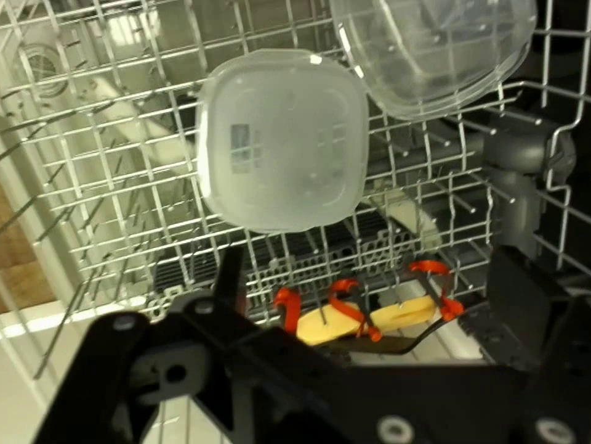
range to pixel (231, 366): 95 mm.
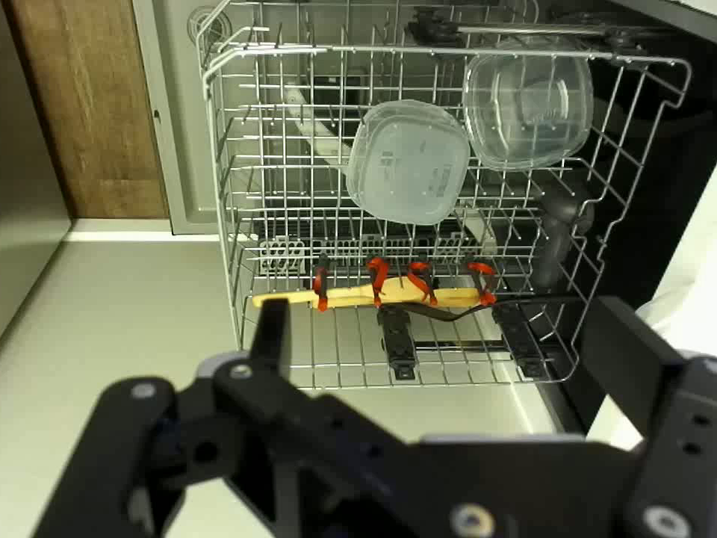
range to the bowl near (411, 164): 723 mm.
